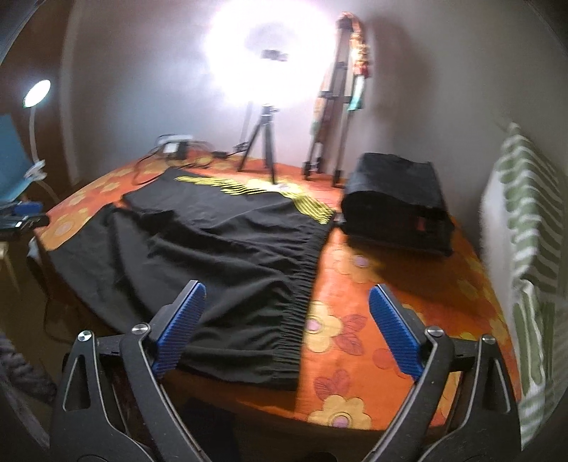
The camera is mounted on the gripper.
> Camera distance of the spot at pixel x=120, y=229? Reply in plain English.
The camera sees the spot at pixel x=120, y=229 at a depth of 312 mm.
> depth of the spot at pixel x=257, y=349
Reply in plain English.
The camera is separated from the spot at pixel x=257, y=349 by 213 mm.
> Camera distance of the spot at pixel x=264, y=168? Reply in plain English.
The image puts the spot at pixel x=264, y=168 at a depth of 662 mm.
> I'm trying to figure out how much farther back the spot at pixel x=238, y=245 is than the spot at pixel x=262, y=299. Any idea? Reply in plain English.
Taking the spot at pixel x=262, y=299 as the reference, the spot at pixel x=238, y=245 is farther away by 75 mm.
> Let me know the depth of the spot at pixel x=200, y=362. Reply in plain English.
The image puts the spot at pixel x=200, y=362 at a depth of 187 mm.
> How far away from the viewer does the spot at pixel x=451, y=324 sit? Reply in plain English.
The camera's distance to the spot at pixel x=451, y=324 comes out to 244 mm.
